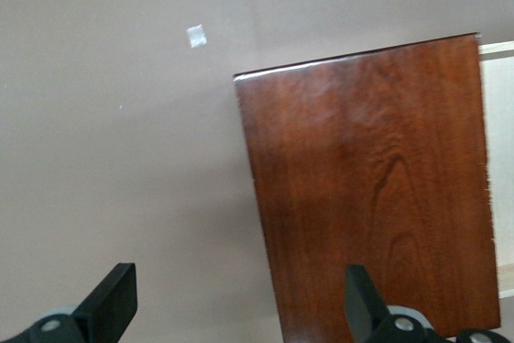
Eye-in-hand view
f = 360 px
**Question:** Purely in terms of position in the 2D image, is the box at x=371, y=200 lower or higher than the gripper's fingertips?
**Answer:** higher

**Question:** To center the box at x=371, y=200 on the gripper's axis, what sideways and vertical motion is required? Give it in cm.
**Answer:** right by 12.7; down by 2.4

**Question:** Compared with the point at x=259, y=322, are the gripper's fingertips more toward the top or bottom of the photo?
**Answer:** top

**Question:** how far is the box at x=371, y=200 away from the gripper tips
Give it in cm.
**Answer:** 25.5

